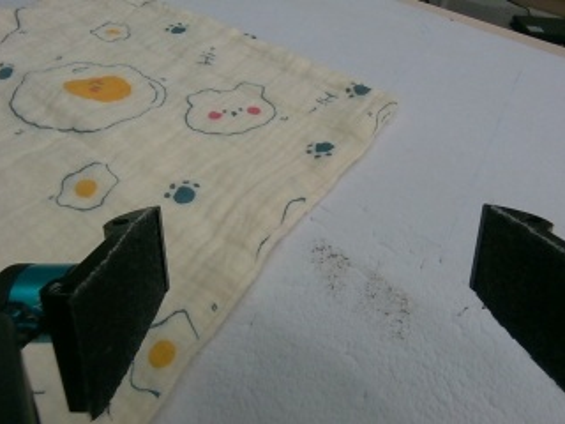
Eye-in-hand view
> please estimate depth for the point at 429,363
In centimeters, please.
14.5 cm
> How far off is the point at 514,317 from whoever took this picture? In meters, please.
0.086 m
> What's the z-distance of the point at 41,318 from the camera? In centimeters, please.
6.7 cm
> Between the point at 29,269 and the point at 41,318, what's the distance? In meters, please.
0.014 m
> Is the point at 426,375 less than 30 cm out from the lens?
yes
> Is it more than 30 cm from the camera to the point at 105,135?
no
